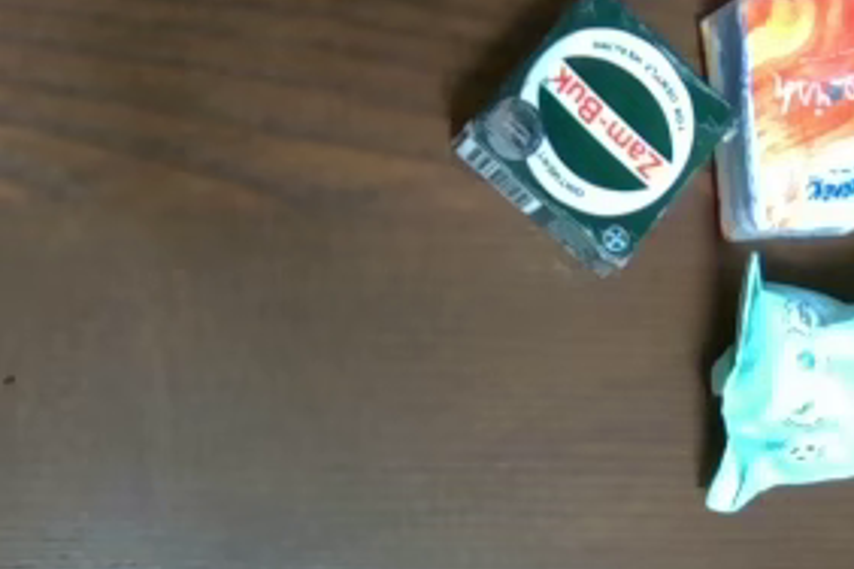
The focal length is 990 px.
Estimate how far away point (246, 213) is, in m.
0.31
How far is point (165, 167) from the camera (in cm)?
30.1
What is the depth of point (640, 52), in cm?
29.7
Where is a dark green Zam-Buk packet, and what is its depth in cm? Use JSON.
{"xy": [604, 125], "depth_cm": 29.7}
